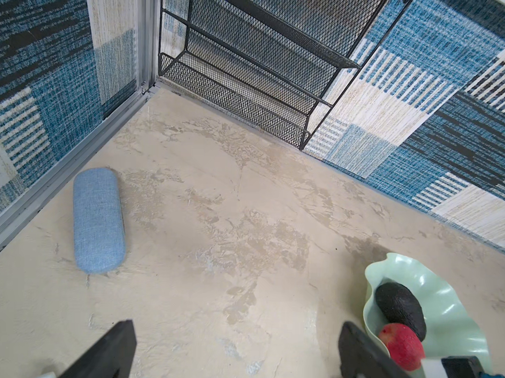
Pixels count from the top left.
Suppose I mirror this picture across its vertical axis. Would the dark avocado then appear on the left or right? Left.
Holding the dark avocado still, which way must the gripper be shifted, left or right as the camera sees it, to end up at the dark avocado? Right.
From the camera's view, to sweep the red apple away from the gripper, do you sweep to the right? Yes.
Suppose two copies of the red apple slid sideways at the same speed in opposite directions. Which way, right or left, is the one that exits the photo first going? Right.
